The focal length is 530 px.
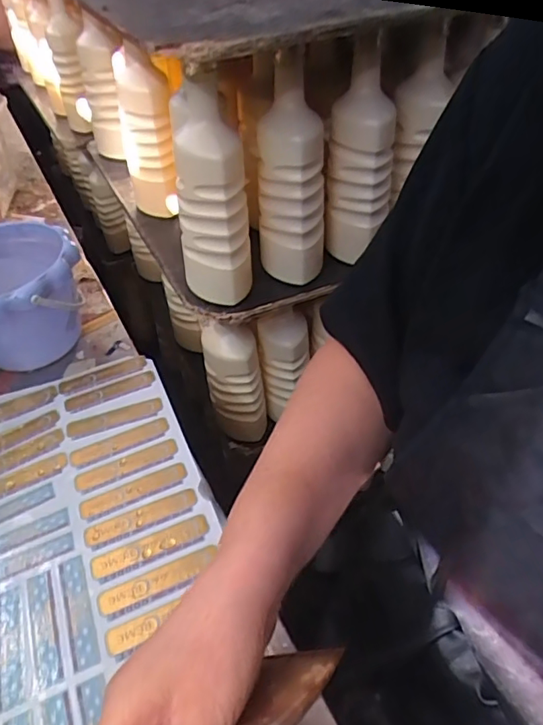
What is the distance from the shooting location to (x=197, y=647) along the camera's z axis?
0.25 m

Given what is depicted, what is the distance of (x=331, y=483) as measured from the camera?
0.34 meters

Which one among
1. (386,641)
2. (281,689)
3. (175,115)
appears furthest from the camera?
(175,115)

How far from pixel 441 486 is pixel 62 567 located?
1.000 feet

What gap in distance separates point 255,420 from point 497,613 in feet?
1.78

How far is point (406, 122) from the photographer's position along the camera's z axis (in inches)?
23.19

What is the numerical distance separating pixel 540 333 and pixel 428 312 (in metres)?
0.07

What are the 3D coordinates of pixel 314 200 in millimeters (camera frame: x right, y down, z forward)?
(45, -172, 564)

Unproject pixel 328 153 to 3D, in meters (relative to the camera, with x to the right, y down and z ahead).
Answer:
(0.065, -0.235, 0.601)

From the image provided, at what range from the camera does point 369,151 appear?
21.79 inches

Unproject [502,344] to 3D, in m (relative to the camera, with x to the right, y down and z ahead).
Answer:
(0.106, -0.008, 0.245)

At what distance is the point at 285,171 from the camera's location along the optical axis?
0.53m

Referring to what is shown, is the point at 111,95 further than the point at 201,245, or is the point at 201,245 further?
the point at 111,95

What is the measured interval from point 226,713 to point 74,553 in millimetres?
232

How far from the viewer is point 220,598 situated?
264 mm

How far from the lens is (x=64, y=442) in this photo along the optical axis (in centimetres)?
50.7

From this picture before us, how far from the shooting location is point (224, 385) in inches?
28.47

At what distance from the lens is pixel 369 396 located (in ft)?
1.23

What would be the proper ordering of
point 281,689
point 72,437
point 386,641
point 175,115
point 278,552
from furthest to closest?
point 175,115
point 72,437
point 386,641
point 278,552
point 281,689

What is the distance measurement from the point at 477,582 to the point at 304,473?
0.12m

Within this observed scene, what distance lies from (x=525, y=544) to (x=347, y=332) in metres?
0.20

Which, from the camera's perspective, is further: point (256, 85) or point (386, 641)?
point (256, 85)

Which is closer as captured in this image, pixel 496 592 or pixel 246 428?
pixel 496 592
